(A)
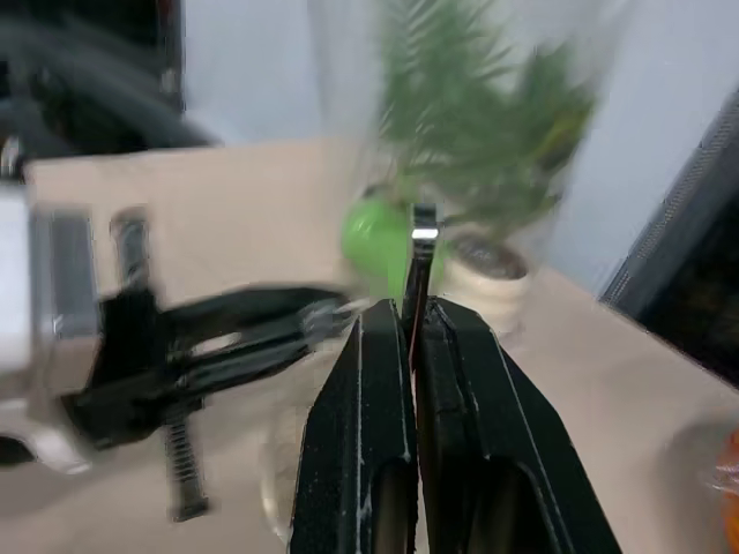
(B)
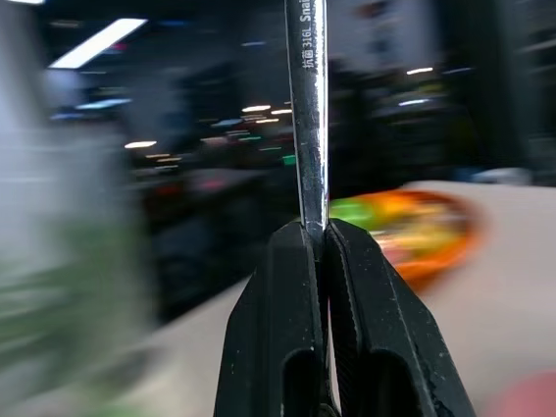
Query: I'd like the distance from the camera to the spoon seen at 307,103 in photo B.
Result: 4.0 inches.
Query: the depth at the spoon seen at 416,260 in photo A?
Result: 2.9 inches.
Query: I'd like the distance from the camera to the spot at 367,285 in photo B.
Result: 2.7 inches.
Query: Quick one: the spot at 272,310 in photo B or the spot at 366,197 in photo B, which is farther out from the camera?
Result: The spot at 366,197 in photo B.
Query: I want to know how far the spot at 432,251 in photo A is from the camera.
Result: 2.9 inches.
